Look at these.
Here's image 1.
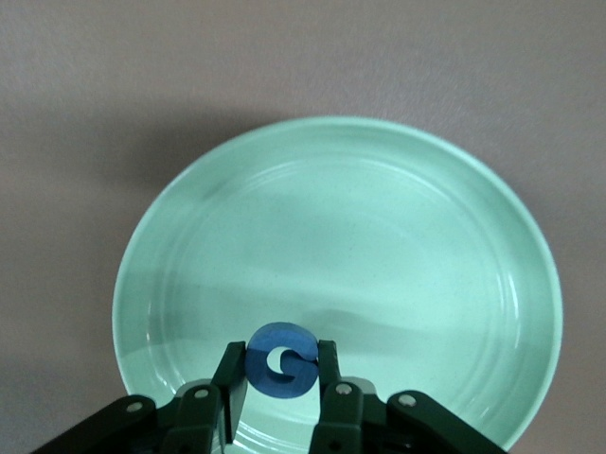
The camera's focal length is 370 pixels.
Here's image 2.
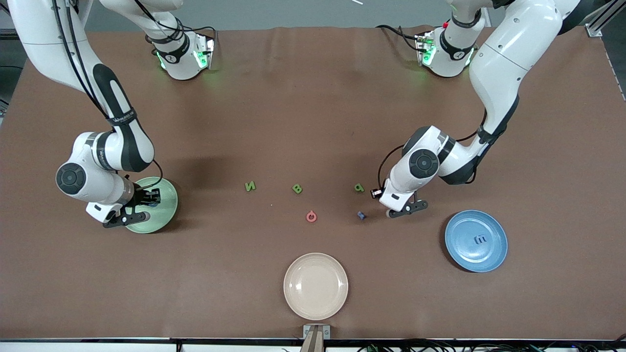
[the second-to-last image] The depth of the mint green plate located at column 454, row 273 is 17.4 cm.
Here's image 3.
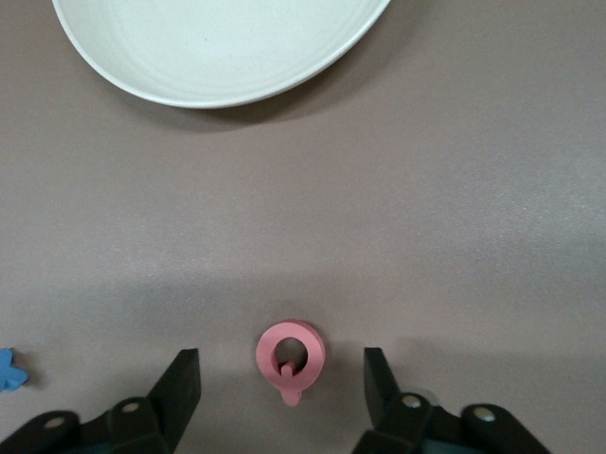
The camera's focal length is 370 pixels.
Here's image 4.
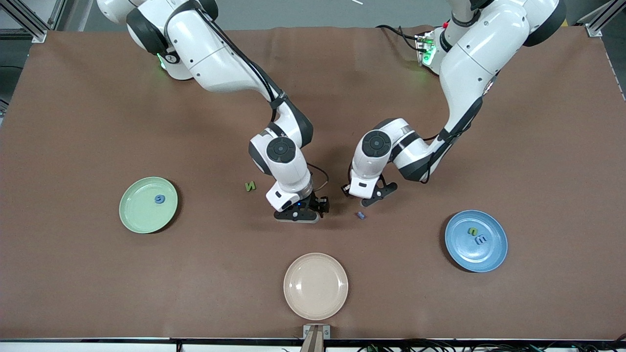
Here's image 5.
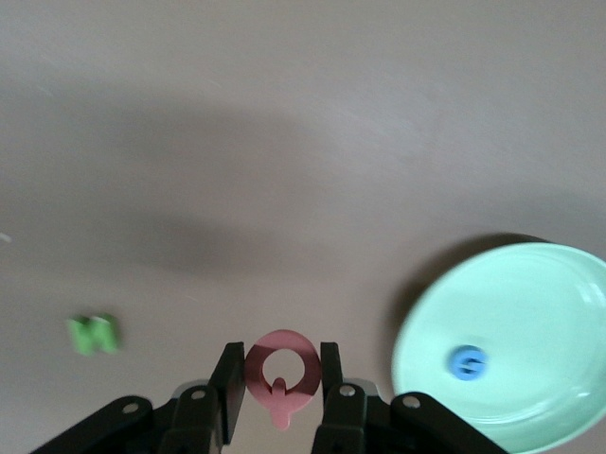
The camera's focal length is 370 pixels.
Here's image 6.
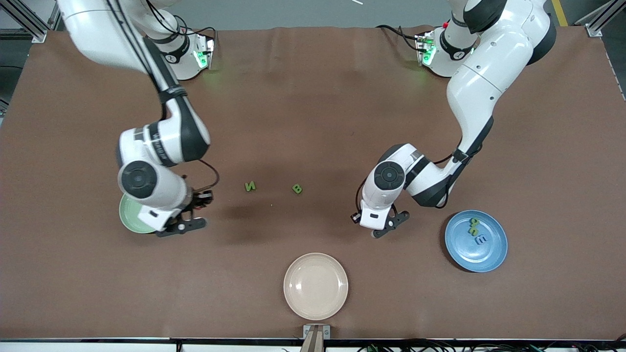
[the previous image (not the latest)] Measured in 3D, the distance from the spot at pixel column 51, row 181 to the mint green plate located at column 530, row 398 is 43.8 cm.
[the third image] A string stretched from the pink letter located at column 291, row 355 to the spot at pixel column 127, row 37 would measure 19.6 cm.
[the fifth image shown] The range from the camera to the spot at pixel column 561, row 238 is 29.5 cm.
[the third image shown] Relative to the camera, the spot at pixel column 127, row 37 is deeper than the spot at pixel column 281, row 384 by 3.0 cm.
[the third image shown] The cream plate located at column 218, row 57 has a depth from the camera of 19.9 cm.
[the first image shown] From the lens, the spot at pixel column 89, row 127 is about 16.7 cm away.
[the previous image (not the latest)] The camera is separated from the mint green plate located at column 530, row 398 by 32.7 cm.
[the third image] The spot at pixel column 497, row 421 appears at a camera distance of 9.7 cm.
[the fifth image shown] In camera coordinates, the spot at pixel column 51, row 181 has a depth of 26.8 cm.
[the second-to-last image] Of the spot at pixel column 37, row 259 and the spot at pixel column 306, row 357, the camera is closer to the spot at pixel column 306, row 357.
